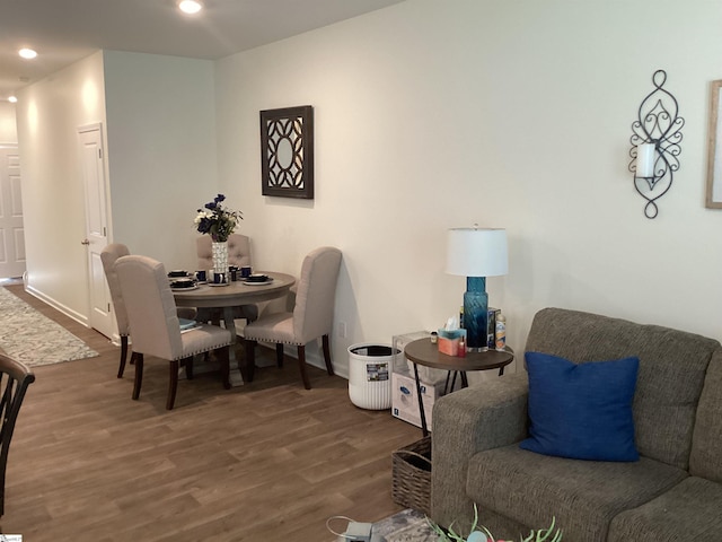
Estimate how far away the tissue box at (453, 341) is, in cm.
317.4
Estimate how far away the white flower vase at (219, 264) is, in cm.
469.9
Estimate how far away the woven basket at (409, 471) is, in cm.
291.8
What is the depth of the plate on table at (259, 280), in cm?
462.3
